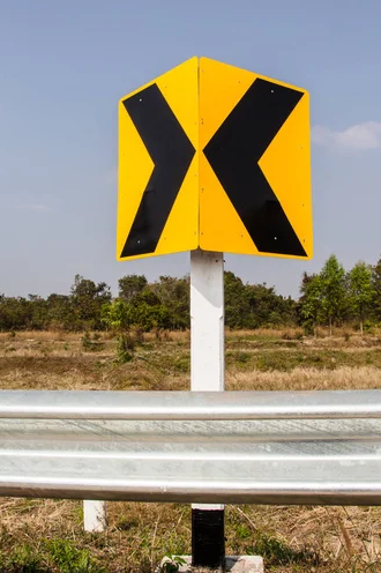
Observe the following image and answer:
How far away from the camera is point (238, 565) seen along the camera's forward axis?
258 cm

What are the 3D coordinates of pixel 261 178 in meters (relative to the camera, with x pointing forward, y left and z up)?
(2.76, -0.32, 0.48)

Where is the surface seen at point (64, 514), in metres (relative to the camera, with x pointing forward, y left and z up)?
(3.70, 0.75, -1.34)

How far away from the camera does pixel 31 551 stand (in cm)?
266

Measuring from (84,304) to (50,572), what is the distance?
43757 millimetres

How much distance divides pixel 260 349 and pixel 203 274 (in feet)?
86.0

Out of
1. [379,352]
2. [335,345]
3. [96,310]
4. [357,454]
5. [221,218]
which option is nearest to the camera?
[357,454]

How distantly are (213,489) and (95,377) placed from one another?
50.6 ft

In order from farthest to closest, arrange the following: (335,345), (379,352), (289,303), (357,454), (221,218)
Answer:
(289,303), (335,345), (379,352), (221,218), (357,454)

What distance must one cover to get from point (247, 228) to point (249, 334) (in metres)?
38.2

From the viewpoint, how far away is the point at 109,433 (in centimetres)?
180

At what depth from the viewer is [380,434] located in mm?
1717

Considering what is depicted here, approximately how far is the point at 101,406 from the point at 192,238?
97cm

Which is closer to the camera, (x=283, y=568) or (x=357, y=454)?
(x=357, y=454)

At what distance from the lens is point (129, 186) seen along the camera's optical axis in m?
2.97

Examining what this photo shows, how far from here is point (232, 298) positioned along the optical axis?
2199 inches

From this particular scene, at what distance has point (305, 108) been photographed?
2.97 m

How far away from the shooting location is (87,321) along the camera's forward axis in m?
43.4

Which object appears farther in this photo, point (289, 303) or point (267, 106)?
point (289, 303)

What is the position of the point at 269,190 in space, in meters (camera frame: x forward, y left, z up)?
(2.77, -0.36, 0.43)

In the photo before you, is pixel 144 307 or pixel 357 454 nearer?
pixel 357 454

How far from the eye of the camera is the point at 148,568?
254 centimetres

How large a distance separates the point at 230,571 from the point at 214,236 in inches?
53.9
